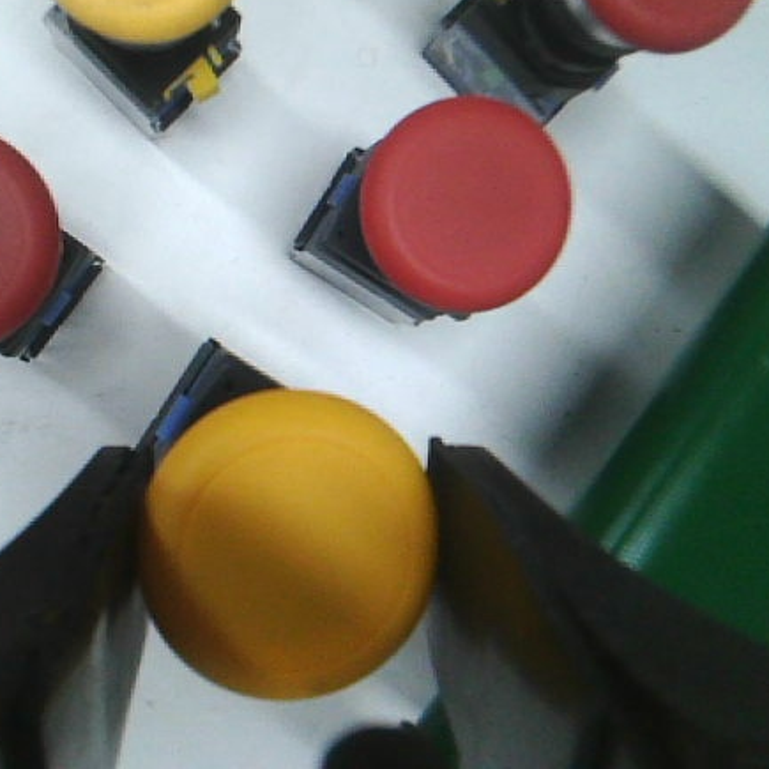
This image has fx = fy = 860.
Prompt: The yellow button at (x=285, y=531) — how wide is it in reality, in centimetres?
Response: 3.9 cm.

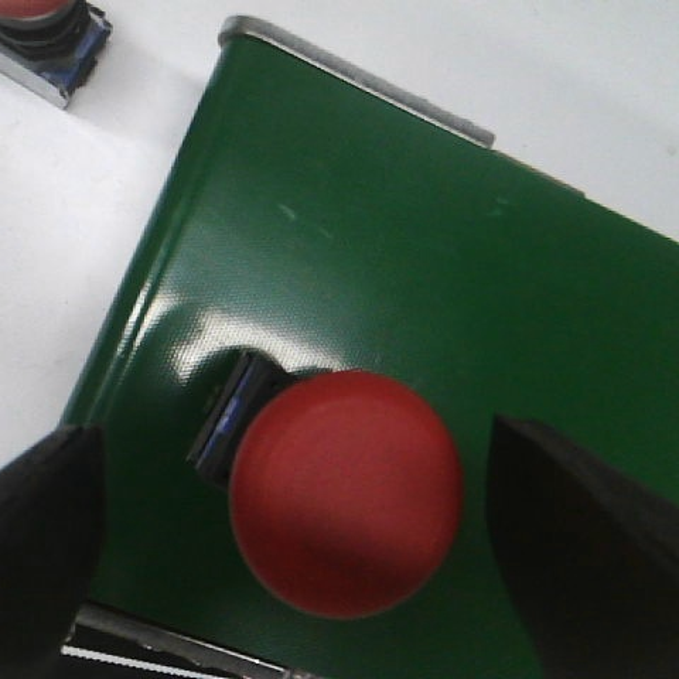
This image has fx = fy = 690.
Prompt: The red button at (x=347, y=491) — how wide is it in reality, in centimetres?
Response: 4.1 cm.

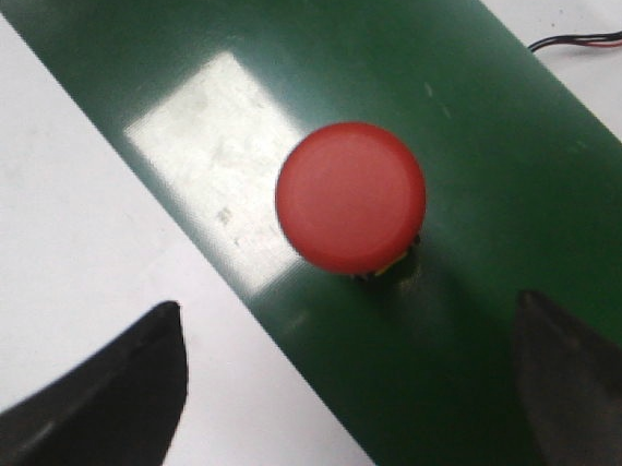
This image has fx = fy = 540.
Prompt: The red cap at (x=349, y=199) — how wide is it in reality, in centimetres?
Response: 2.8 cm.

